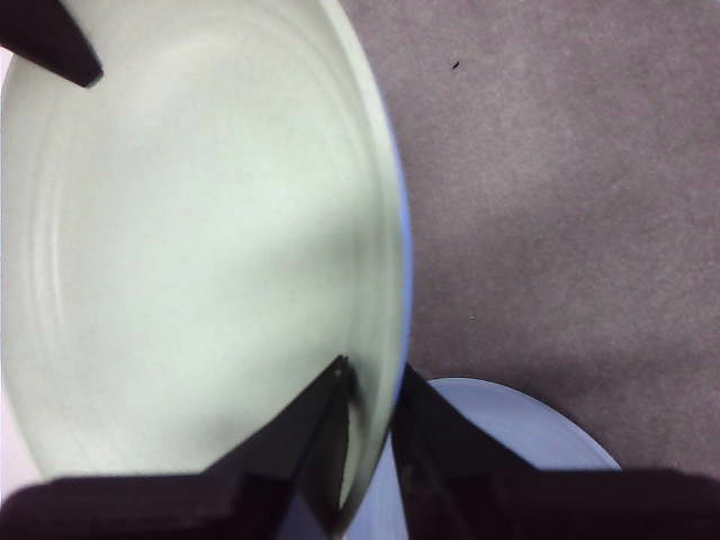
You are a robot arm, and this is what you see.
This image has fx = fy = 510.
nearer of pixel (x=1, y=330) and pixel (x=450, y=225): Pixel (x=1, y=330).
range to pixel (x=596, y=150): 26.1 cm.
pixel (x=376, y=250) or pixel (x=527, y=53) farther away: Pixel (x=527, y=53).
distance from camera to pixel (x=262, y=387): 16.1 cm.
